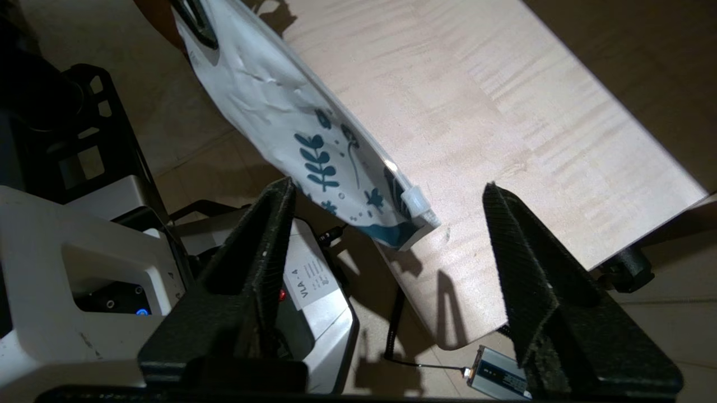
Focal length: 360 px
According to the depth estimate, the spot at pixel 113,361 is 29.2 cm from the camera.
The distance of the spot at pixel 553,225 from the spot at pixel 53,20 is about 230.7 cm.
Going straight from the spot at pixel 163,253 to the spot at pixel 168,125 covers 108.8 cm.
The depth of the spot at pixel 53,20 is 167.8 cm.
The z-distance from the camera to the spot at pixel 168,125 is 137.4 cm.
